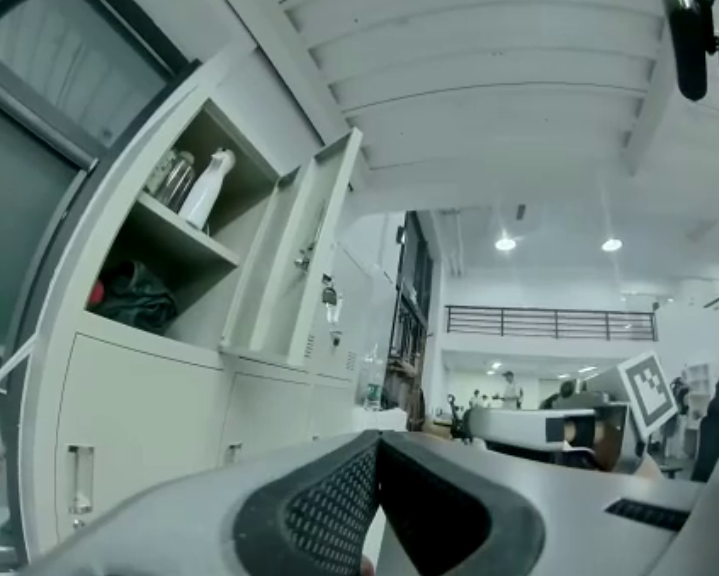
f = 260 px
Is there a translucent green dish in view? No
how far between the point at (284, 330) and the point at (537, 231)
Measure in centimeters. 574.6 cm
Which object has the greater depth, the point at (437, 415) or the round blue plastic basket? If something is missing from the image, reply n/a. n/a
Where in the image can you see an open door? If something is missing from the image, reply n/a. (317, 238)
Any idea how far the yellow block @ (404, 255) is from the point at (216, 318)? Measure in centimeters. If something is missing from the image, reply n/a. n/a
